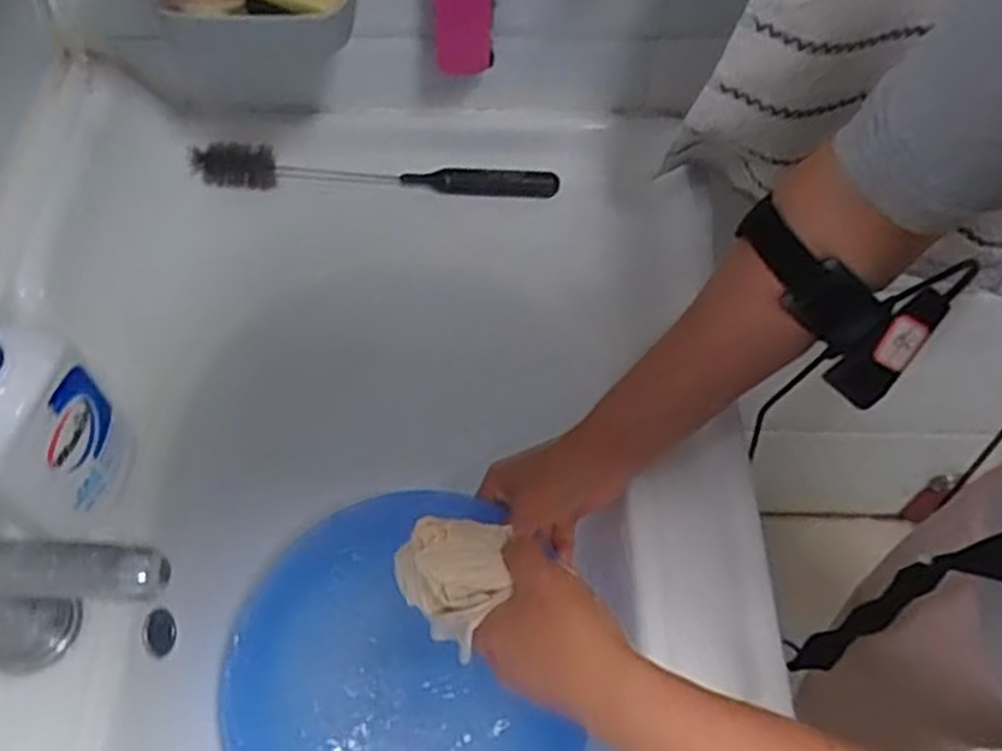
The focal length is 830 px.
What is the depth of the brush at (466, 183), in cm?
67.0
